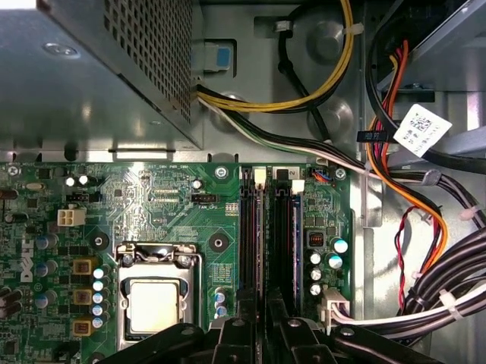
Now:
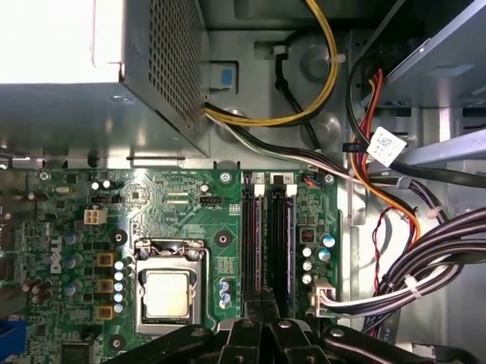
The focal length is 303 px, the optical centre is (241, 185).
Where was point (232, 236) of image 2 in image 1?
[229, 239]
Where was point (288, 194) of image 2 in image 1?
[294, 191]
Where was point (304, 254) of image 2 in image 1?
[312, 260]
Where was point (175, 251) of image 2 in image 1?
[163, 257]
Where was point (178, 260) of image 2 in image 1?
[166, 267]
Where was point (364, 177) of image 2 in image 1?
[383, 171]
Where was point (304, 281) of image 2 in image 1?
[313, 292]
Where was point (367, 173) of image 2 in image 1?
[387, 166]
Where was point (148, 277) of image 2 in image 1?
[132, 286]
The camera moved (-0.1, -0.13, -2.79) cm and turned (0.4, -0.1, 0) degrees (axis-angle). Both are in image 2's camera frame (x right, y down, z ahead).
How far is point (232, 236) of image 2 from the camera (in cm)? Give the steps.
Same point in image 1: (229, 239)
Lens distortion: small
Corrected for the turn = (229, 239) rotated by (-0.4, 0.1, 0) degrees = (230, 241)
Shift in y = 241 - 236 = 5 px, too small to triangulate
Depth by eye: about 21.1 cm
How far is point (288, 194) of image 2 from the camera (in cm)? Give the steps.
Same point in image 1: (294, 191)
Lens distortion: small
Corrected for the turn = (294, 191) rotated by (-0.4, 0.1, 0) degrees = (295, 193)
Shift in x = 295 - 288 = 7 px, too small to triangulate
Depth by eye: about 19.6 cm
